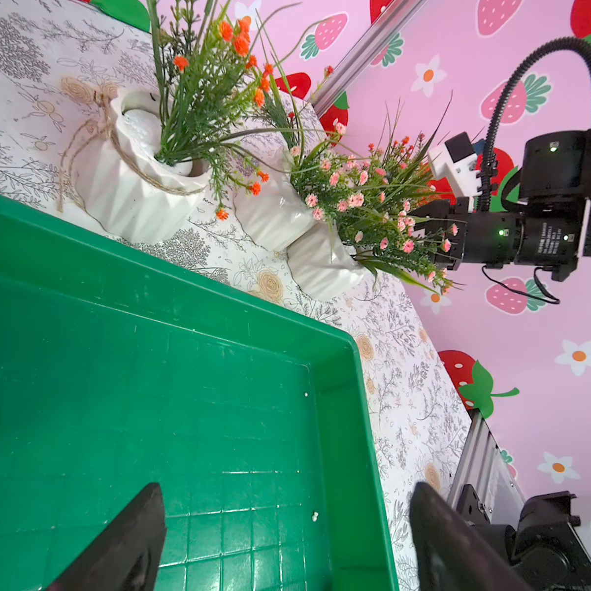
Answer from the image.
In the photo, the potted gypsophila at pixel (160, 152) is found to the left of the gripper.
For the fingers to line up with the green storage box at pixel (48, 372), the hand should shift 15.3 centimetres left.
In the camera picture, the vertical way to aim at the potted gypsophila at pixel (160, 152) is up.
Along where the gripper points, the separation between its tips and the green storage box is 10.7 centimetres.
